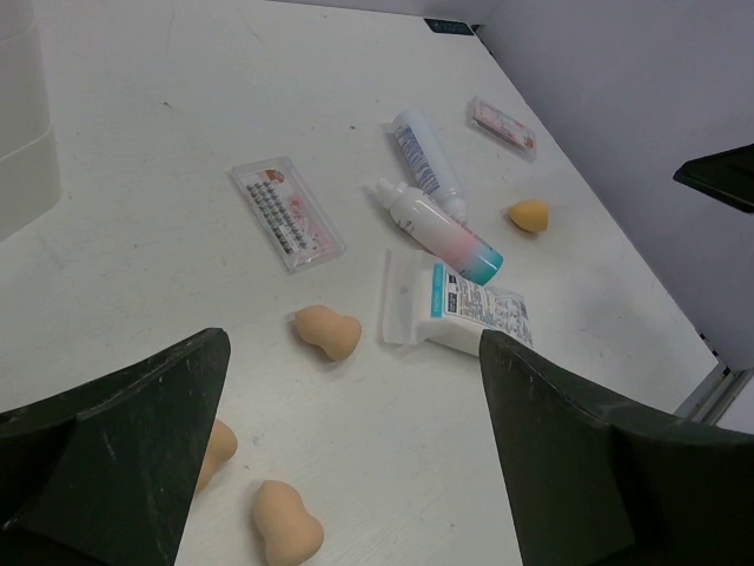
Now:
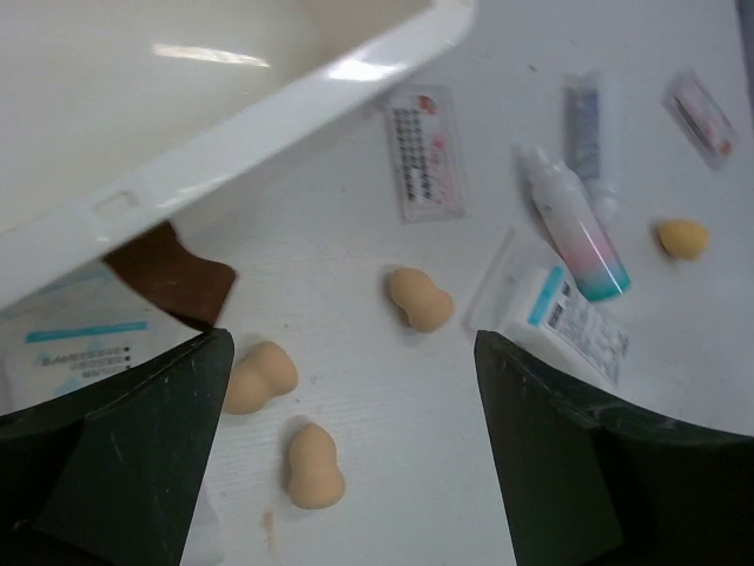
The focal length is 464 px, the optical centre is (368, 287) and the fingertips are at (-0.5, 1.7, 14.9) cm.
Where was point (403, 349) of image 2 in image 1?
[331, 383]
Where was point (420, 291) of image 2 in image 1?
[324, 321]
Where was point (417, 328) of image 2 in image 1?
[338, 358]
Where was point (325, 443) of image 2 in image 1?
[287, 493]
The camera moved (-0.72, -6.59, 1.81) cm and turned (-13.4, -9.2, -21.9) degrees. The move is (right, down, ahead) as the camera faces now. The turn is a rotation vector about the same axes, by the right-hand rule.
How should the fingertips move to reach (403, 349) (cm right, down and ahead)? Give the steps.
Match in image 1: (331, 383)
Lens distortion: small
Corrected for the turn = (331, 383) rotated by (13.4, 9.2, 21.9) degrees = (392, 269)
Disparity in y = 269 - 349 = -80 px
Pixels from centre = 269 - 287 = -18 px
Depth = (focal length * move down - pixels from centre * move ahead) / disparity = (464 * (-6.59) - (-18) * 1.81) / (-80) = (-3057.76 - (-32.58)) / (-80) = -3025.18 / (-80) = 37.8 cm
Right of the camera = (x - centre x) * depth / focal length = (403 - 368) * 37.8 / 464 = 2.9 cm
Down from the camera = (y - centre y) * depth / focal length = (349 - 287) * 37.8 / 464 = 5.1 cm
From the fingertips = (right, down, depth) - fingertips = (2.9, 5.1, 37.8) - (-0.5, 1.7, 14.9) = (3.4, 3.4, 22.9) cm
Between the fingers? no
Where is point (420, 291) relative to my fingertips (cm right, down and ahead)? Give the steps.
Match in image 1: (324, 321)
Lens distortion: small
Corrected for the turn = (324, 321) rotated by (13.4, 9.2, 21.9) degrees = (408, 209)
Disparity in y = 209 - 291 = -82 px
Pixels from centre = 209 - 287 = -78 px
Depth = (focal length * move down - pixels from centre * move ahead) / disparity = (464 * (-6.59) - (-78) * 1.81) / (-82) = (-3057.76 - (-141.18)) / (-82) = -2916.58 / (-82) = 35.6 cm
Right of the camera = (x - centre x) * depth / focal length = (420 - 368) * 35.6 / 464 = 4.0 cm
Down from the camera = (y - centre y) * depth / focal length = (291 - 287) * 35.6 / 464 = 0.3 cm
From the fingertips = (right, down, depth) - fingertips = (4.0, 0.3, 35.6) - (-0.5, 1.7, 14.9) = (4.5, -1.4, 20.7) cm
Between the fingers? no
